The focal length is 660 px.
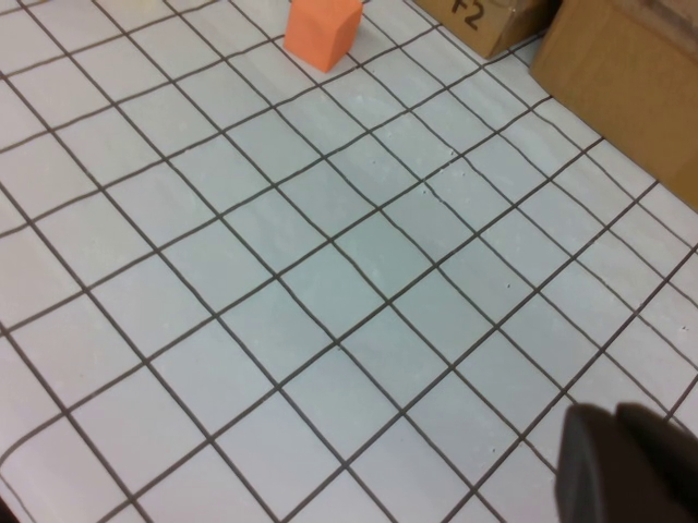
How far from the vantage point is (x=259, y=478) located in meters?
0.290

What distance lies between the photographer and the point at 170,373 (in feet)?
1.002

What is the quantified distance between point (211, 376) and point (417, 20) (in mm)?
316

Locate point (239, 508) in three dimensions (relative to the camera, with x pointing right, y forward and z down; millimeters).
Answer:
(-46, 282, 99)

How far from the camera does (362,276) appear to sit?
0.358 m

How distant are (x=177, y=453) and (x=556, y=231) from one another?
257 mm

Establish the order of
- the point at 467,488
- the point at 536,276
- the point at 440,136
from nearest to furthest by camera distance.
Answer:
the point at 467,488, the point at 536,276, the point at 440,136

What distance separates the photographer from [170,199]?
0.356 m

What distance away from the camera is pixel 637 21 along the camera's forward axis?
1.311ft

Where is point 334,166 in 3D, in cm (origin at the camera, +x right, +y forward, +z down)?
(-0.8, 39.5, -6.6)

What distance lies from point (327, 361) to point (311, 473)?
0.056 m

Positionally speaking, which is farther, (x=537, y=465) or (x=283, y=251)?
(x=283, y=251)

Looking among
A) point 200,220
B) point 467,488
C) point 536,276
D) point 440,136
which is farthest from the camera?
point 440,136

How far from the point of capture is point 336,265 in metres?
0.358

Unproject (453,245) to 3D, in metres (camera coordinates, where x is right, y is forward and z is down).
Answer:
(0.061, 0.384, -0.018)

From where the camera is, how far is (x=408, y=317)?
1.152 feet

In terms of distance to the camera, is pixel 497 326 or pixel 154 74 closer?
pixel 497 326

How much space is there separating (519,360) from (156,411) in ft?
0.611

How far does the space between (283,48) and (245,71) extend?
0.036 metres

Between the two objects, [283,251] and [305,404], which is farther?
[283,251]

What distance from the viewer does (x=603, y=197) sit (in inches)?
17.07

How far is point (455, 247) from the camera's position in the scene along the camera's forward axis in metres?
0.383

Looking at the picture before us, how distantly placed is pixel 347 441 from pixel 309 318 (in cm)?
6.5
